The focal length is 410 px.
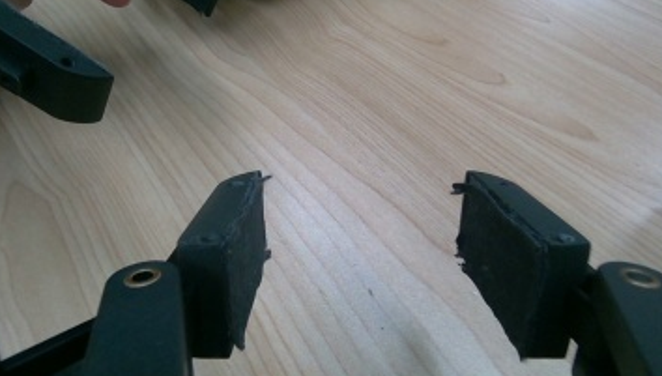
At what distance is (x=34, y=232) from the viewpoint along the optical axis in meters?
0.169

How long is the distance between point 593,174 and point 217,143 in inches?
6.62

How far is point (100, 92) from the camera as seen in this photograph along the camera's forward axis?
0.390 feet

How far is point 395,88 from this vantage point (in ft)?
0.685

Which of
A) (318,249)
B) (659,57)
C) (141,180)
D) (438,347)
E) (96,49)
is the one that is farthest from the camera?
(96,49)

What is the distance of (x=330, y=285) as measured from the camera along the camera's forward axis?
5.94 inches

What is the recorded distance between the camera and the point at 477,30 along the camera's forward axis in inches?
9.20

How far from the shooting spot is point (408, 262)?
15.4 centimetres

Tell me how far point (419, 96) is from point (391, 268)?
95mm

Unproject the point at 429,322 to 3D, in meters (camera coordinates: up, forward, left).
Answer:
(-0.047, 0.142, -0.034)

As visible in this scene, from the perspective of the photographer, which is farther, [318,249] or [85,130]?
[85,130]

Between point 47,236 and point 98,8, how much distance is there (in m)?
0.174

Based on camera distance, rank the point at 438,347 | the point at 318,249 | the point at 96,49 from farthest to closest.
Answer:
1. the point at 96,49
2. the point at 318,249
3. the point at 438,347

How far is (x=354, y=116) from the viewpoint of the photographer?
0.198 m

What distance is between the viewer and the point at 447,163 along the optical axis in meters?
0.180

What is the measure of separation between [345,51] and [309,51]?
0.020 meters

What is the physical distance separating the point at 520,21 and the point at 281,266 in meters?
0.201

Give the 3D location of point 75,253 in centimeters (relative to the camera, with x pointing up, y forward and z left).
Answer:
(-2.6, 16.3, 10.2)

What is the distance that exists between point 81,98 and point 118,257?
0.070m

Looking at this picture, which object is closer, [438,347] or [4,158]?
[438,347]

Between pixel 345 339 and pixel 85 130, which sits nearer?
pixel 345 339

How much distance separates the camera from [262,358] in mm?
137

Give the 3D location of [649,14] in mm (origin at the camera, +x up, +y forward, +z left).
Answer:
(103, 236, -189)
